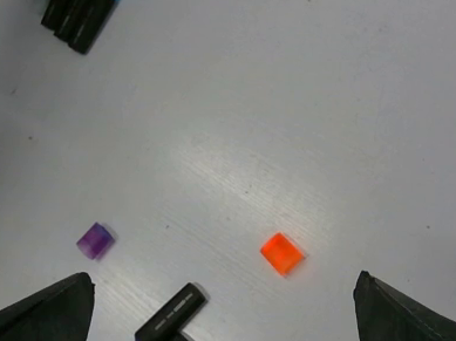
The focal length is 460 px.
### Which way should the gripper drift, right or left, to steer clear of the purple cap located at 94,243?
right

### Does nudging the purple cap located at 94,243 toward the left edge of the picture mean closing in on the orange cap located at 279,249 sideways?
no

